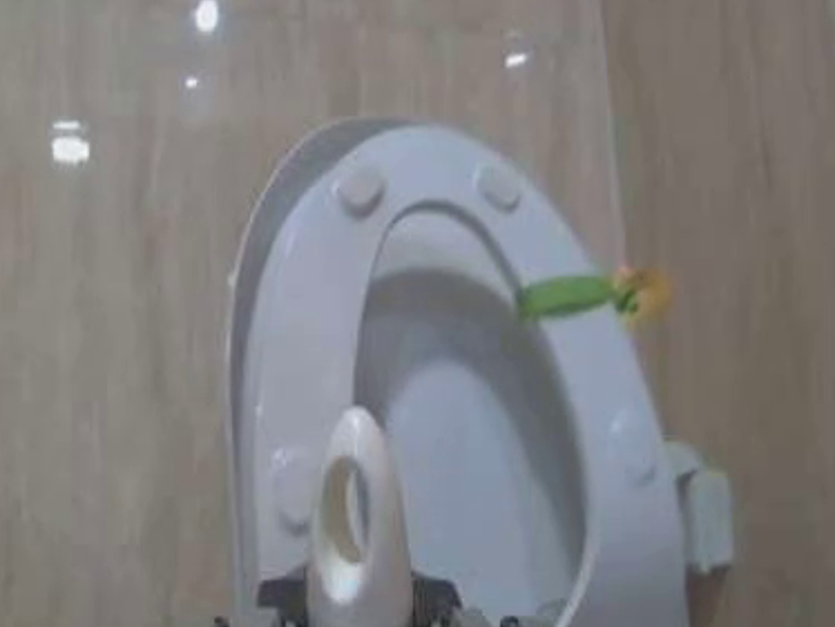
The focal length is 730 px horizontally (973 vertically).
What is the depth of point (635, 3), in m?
1.109
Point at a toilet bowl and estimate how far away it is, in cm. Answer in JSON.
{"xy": [394, 242], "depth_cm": 67.5}
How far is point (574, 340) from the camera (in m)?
0.630
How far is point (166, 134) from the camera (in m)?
0.885
